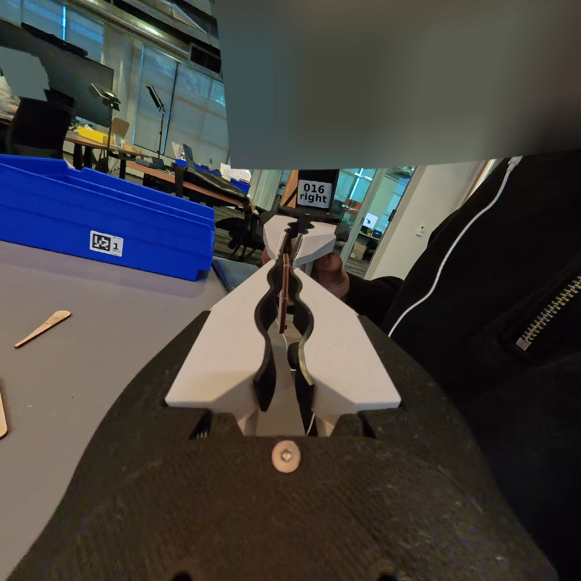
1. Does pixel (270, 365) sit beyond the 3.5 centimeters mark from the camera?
yes
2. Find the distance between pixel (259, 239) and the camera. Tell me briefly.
Relative to the camera, pixel (259, 239) sits at a depth of 200.6 centimeters.
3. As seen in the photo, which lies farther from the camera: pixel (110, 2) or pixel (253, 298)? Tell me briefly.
For pixel (110, 2) versus pixel (253, 298), the deeper object is pixel (110, 2).
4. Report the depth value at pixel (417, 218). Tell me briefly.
The depth of pixel (417, 218) is 285.0 centimeters.
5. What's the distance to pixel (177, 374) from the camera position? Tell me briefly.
The estimated depth of pixel (177, 374) from the camera is 7.1 centimeters.
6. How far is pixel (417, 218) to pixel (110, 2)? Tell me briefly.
Pixel (110, 2) lies at a distance from pixel (417, 218) of about 622.0 centimeters.
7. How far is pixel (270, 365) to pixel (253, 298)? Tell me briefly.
Taking depth into account, pixel (270, 365) and pixel (253, 298) are 3.6 centimeters apart.
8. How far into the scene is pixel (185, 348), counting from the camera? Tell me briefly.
Seen from the camera, pixel (185, 348) lies at a depth of 8.0 centimeters.
